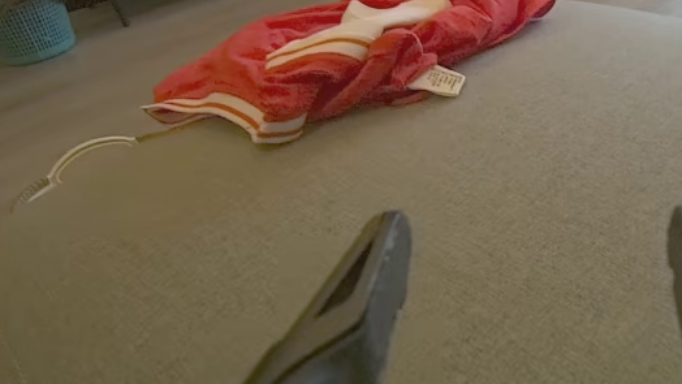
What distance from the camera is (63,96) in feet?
5.437

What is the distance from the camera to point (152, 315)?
0.330m

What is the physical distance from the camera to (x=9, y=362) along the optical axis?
35.7cm

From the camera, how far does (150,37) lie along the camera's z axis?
1.911 m

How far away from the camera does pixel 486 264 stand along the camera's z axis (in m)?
0.270

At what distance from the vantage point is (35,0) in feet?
5.965

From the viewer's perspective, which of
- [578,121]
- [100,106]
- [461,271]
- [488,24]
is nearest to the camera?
[461,271]

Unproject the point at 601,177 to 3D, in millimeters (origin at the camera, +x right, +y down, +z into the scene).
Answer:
(121, -5, 291)

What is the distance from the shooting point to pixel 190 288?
332mm

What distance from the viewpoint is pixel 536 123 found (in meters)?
0.346

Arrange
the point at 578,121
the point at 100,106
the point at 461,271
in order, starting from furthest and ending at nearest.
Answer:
the point at 100,106, the point at 578,121, the point at 461,271

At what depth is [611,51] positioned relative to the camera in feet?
1.325

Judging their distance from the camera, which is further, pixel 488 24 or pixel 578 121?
pixel 488 24

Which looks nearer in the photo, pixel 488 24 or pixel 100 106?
pixel 488 24

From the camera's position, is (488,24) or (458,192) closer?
(458,192)

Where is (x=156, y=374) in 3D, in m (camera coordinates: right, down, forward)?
(-0.071, 0.073, 0.303)

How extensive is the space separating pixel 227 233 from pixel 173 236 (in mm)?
32

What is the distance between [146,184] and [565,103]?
0.250 meters

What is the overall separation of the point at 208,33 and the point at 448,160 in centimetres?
158.8

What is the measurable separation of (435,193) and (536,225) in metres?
0.059

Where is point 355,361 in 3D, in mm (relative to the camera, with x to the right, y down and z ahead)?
(2, 22, 90)

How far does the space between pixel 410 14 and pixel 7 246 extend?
275 mm

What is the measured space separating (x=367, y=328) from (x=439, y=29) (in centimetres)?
36.0
